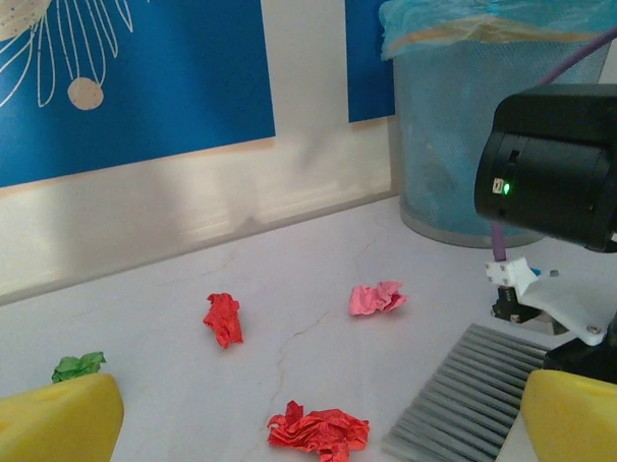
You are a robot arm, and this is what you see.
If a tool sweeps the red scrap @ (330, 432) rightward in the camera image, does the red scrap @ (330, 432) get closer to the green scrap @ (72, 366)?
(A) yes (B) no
(B) no
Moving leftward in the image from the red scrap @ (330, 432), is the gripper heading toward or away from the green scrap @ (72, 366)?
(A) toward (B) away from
(A) toward
